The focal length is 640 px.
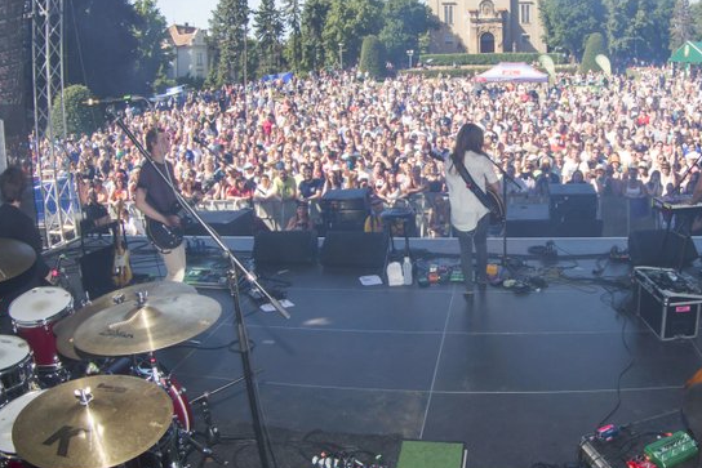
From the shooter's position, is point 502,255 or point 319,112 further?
point 319,112

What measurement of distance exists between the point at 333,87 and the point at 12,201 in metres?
17.7

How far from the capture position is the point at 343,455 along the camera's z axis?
3443mm

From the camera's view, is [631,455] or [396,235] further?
[396,235]

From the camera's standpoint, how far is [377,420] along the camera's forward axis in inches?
154

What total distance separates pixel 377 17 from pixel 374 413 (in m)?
33.5

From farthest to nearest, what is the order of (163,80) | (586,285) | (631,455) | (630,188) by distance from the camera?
(163,80) > (630,188) > (586,285) > (631,455)

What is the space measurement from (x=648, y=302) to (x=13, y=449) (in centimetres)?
419

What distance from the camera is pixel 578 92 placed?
22006mm

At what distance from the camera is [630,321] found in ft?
16.4

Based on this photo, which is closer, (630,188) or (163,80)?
(630,188)

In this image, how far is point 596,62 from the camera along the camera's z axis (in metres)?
33.1

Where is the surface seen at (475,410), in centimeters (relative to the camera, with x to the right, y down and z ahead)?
(77, 107, 393)

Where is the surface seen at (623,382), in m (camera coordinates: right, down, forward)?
(1.76, 0.95, 4.09)

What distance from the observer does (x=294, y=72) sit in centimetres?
2252

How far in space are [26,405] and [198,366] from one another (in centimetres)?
211

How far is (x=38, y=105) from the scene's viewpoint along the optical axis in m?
7.69

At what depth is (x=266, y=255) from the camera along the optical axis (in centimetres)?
710

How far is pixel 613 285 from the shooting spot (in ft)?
18.9

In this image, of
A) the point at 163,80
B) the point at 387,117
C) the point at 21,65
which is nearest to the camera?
the point at 21,65

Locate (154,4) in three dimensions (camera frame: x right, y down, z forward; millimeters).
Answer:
(-11121, -13142, 36952)

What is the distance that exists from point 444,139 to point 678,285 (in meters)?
10.8

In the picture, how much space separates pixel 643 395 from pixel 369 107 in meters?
16.1
